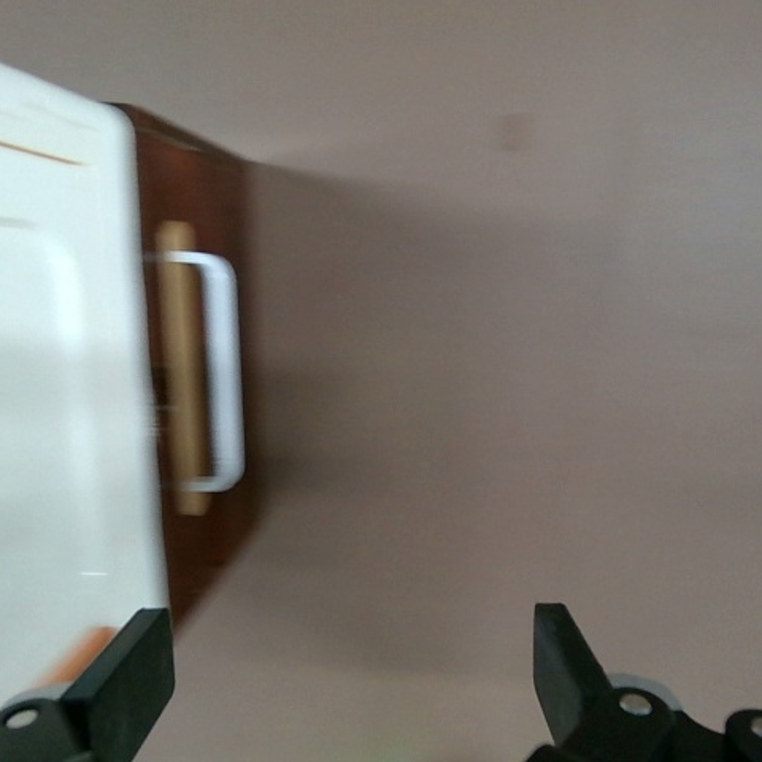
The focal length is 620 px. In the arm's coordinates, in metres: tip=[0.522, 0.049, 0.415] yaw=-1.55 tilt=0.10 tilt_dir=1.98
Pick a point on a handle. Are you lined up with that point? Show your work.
Handle: at (216, 270)
Spot straight below the gripper: (422, 355)
Error right in the picture ≈ -0.133 m
Error up in the picture ≈ 0.080 m
Picture right, in the arm's axes = (cos(yaw), sin(yaw)) = (cos(-1.55), sin(-1.55)) = (0.021, -1.000)
Picture up, in the arm's axes = (-sin(yaw), cos(yaw)) = (1.000, 0.021)
Move = error right × picture right + error up × picture up = -0.133 × (0.021, -1.000) + 0.080 × (1.000, 0.021) = (0.077, 0.135) m
Goal = tip + move = (0.522, 0.049) + (0.077, 0.135) = (0.599, 0.184) m
Length of the move = √(0.077² + 0.135²) = 0.155 m
Lined up (within 0.02 m)? 0.155 ≥ 0.02, so no
